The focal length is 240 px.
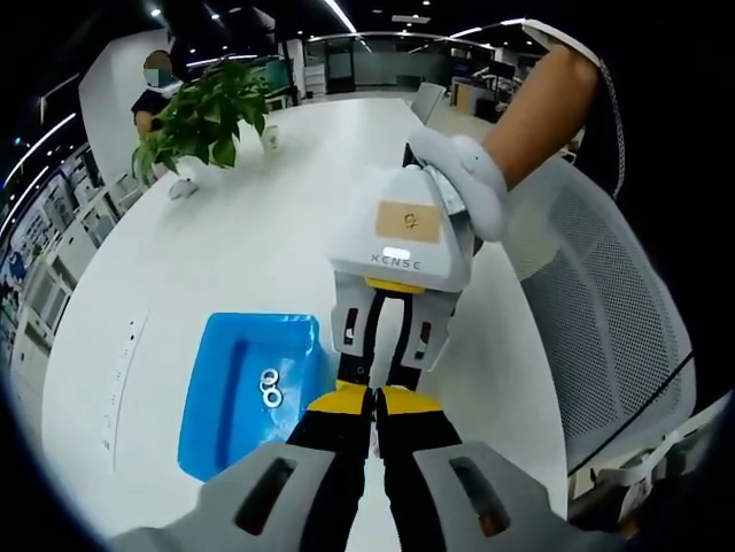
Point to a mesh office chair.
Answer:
(620, 323)

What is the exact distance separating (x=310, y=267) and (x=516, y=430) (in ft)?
1.029

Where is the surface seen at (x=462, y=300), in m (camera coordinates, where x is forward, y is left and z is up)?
(0.276, -0.107, -0.029)

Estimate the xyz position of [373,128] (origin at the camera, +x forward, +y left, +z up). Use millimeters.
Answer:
(757, -4, 533)

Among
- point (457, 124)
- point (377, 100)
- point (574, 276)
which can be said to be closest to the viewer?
point (574, 276)

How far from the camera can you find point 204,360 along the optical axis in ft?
0.599

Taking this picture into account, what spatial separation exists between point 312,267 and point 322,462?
28.5cm

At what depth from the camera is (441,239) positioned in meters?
0.091

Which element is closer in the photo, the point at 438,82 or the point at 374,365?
the point at 374,365

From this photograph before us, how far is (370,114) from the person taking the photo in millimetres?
933

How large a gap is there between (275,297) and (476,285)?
25.4 cm

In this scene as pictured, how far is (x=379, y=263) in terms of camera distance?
3.66 inches

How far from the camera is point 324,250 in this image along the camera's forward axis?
339 mm

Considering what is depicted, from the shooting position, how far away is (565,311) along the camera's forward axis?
0.251m

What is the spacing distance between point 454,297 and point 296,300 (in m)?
0.197

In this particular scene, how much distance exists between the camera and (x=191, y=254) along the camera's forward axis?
0.350 meters

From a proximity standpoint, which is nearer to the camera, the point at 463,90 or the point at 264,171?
the point at 264,171

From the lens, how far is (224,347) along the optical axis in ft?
0.715
